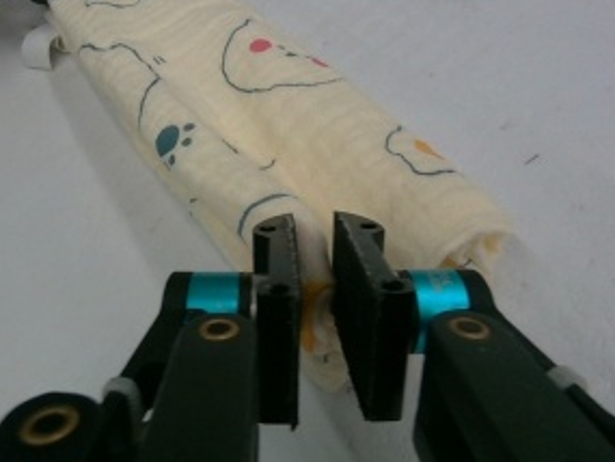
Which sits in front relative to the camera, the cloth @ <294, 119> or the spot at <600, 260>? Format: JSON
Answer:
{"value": "spot at <600, 260>"}
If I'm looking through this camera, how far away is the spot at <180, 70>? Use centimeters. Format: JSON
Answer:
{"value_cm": 17.9}
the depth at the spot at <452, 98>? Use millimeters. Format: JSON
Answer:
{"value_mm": 158}
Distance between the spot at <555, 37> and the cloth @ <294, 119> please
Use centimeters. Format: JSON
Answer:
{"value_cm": 9.0}
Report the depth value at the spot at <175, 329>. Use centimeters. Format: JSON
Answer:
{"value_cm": 7.4}
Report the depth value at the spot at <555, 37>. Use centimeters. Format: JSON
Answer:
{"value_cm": 16.1}
